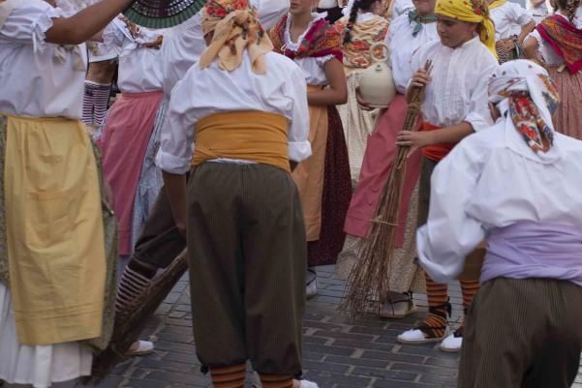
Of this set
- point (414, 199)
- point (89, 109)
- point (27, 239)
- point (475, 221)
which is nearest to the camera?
point (475, 221)

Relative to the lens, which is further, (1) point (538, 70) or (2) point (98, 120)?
(2) point (98, 120)

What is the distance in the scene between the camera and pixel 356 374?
6.35 meters

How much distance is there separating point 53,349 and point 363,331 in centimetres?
249

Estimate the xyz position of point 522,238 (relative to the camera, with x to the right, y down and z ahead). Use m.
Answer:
(0.69, 0.13, 4.03)

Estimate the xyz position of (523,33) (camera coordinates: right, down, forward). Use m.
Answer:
(2.35, -1.63, 13.64)

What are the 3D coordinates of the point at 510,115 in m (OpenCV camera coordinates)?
(0.68, -0.24, 4.17)

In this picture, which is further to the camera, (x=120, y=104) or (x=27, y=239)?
(x=120, y=104)

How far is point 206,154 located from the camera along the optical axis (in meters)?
5.12

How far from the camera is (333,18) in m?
8.68

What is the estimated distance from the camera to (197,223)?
5100 millimetres

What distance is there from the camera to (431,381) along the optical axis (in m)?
6.27

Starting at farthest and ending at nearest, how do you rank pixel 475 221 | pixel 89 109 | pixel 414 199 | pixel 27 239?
pixel 89 109, pixel 414 199, pixel 27 239, pixel 475 221

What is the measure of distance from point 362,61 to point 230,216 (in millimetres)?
3026

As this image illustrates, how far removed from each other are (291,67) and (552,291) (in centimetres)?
163

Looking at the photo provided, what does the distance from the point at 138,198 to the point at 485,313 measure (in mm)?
4140

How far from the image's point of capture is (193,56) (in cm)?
731

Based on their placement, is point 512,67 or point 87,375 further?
point 87,375

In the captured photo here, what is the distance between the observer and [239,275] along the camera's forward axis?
202 inches

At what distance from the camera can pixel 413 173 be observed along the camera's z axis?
23.6 feet

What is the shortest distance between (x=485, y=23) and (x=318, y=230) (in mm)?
1672

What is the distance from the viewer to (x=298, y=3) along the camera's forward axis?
293 inches

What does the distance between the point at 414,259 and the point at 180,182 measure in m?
1.86
